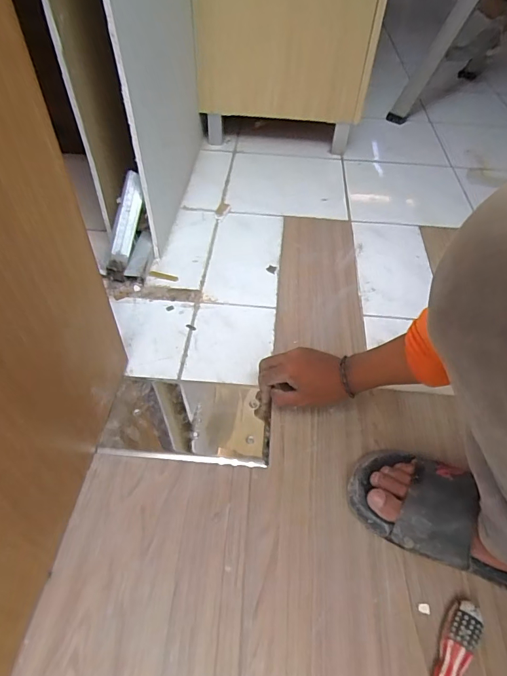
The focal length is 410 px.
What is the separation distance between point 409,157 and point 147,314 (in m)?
0.860

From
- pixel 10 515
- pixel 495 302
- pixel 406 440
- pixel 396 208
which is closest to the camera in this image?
pixel 495 302

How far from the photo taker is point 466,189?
1059 mm

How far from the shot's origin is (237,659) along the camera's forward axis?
426mm

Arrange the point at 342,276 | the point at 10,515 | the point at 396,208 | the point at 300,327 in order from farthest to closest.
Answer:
the point at 396,208 → the point at 342,276 → the point at 300,327 → the point at 10,515

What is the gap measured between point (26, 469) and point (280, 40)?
1.076 m

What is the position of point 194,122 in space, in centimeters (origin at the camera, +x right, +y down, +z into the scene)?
(-16.7, -60.6, 116.5)

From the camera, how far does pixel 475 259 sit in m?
0.210

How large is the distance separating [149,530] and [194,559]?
0.065 metres

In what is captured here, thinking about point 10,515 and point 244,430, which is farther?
point 244,430

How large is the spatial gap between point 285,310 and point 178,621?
488 millimetres

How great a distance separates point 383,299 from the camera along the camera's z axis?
771 millimetres

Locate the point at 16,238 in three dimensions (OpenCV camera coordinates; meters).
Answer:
(-0.200, -0.084, 0.348)

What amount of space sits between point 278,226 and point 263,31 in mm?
472

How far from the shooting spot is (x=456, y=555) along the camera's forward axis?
0.466m

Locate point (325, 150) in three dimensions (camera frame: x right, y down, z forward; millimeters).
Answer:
(199, -513, 1135)

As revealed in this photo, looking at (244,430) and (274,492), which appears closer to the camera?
(274,492)

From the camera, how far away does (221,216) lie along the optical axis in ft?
3.026

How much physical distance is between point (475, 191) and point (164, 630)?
44.44 inches

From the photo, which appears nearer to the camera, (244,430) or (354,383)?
(354,383)

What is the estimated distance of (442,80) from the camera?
143.4cm

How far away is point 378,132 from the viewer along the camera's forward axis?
118.5 cm

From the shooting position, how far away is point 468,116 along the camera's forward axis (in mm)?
1327
